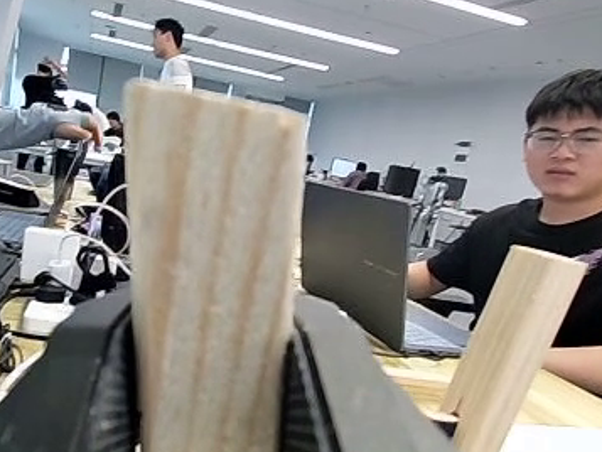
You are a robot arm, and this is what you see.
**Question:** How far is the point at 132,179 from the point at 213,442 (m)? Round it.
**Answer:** 0.04 metres

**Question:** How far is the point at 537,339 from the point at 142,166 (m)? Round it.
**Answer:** 0.28 metres

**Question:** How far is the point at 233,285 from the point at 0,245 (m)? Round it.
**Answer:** 1.01 metres

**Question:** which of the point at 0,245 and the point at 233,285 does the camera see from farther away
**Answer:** the point at 0,245

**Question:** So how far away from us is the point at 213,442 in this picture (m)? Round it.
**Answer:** 0.08 metres

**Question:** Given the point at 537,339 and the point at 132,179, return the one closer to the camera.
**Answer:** the point at 132,179

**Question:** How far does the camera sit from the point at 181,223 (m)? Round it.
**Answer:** 0.07 metres

